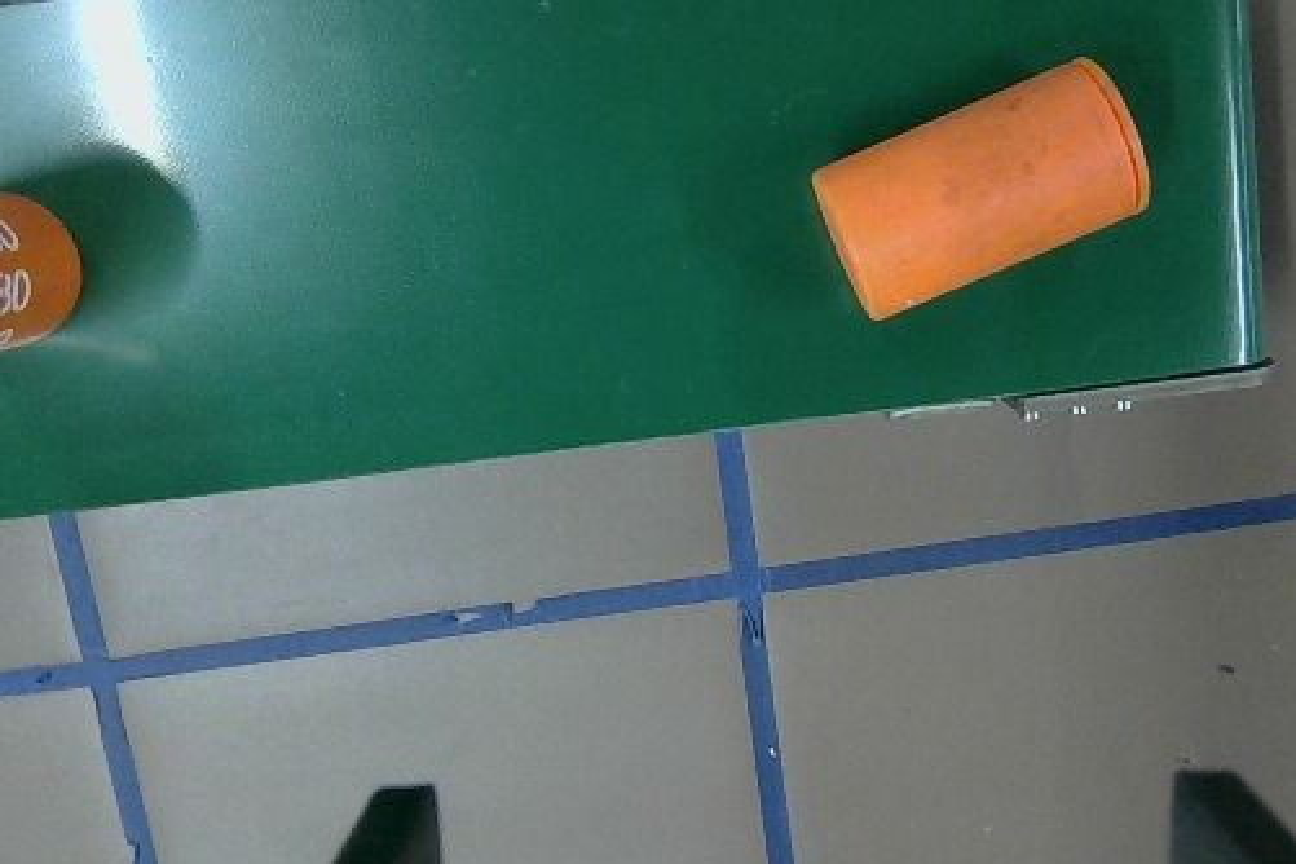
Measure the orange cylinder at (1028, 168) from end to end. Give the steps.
True span: about 8.8 cm
Edge pixels: (836, 249), (1135, 124)
Span in pixels = sqrt((1135 - 836)^2 + (249 - 124)^2) = 324 px
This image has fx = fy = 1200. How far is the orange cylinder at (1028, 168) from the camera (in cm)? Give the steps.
Depth = focal length * true span / span in pixels = 1200 * 8.8 / 324 = 32.6 cm
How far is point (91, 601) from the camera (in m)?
0.447
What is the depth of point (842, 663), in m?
0.455
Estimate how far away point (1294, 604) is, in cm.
45.4
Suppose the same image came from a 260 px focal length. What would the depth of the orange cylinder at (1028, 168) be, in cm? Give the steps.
Depth = focal length * true span / span in pixels = 260 * 8.8 / 324 = 7.1 cm
